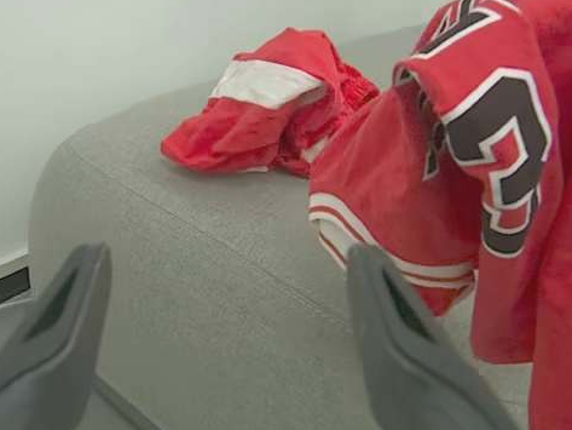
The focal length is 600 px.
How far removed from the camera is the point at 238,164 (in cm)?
46.1

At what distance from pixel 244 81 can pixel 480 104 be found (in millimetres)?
264

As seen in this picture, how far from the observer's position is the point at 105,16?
2.222 feet

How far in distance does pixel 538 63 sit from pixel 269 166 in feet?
0.937

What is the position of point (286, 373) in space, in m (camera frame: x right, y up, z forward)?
(0.000, -0.107, 0.399)

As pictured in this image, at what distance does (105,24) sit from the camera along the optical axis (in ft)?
2.238

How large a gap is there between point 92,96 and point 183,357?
0.403 meters

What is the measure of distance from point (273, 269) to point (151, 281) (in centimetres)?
10.4

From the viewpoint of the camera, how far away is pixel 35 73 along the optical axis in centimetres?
63.3

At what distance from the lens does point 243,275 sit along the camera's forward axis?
42.1cm

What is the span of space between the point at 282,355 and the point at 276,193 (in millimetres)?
131

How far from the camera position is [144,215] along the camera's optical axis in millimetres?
463

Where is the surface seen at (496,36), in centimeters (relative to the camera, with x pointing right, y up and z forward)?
(7.2, 6.2, 21.7)

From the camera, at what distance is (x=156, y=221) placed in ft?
1.502

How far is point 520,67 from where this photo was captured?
0.214 meters

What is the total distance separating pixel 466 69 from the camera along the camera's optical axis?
214mm

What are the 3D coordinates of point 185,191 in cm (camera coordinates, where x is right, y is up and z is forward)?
(-8.0, 1.8, 46.7)
